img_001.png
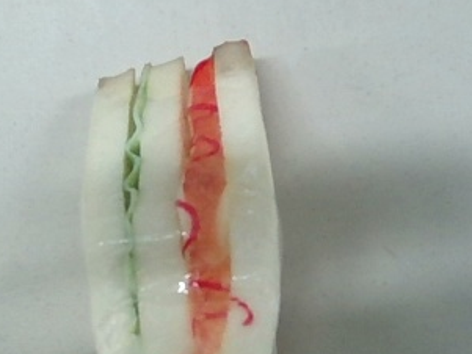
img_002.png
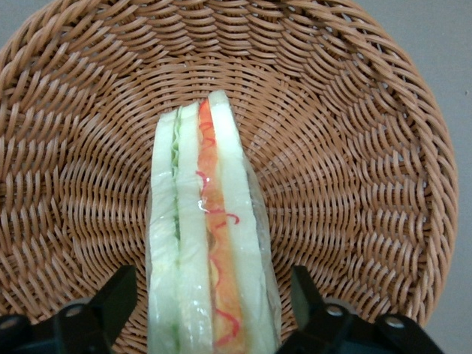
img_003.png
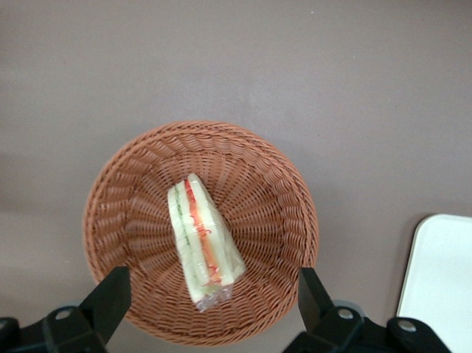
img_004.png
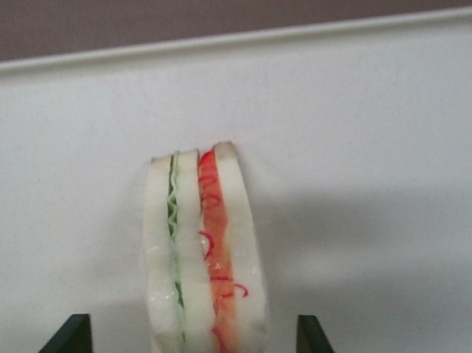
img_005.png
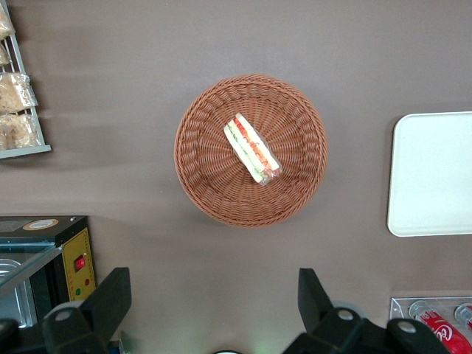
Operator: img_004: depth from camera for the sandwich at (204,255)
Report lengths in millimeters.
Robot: Maybe 148 mm.
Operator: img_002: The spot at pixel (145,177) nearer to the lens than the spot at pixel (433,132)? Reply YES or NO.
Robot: NO.
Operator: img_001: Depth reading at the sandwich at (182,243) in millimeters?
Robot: Estimated at 132 mm.
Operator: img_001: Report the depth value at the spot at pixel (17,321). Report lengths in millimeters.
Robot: Roughly 218 mm from the viewpoint.
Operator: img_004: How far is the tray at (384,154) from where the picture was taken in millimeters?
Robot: 220 mm or so.
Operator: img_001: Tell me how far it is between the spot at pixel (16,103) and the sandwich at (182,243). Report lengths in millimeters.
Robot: Approximately 107 mm.
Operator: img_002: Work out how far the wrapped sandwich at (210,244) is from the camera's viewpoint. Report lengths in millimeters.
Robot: Somewhere near 124 mm.
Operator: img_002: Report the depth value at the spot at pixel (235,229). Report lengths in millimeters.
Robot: The spot at pixel (235,229) sits about 128 mm away.
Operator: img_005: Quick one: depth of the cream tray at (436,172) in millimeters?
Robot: Looks like 604 mm.
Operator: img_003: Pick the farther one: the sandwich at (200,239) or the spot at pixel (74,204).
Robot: The spot at pixel (74,204) is deeper.
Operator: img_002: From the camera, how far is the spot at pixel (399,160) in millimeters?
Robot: I'd say 176 mm.
